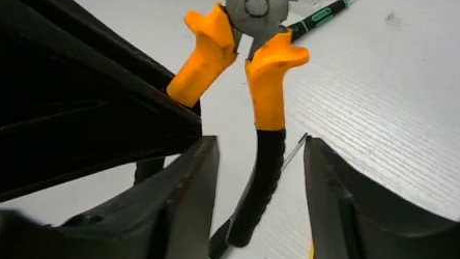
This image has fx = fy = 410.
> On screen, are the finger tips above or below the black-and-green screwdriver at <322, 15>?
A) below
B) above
A
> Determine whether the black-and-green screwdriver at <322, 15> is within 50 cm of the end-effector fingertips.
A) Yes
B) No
A
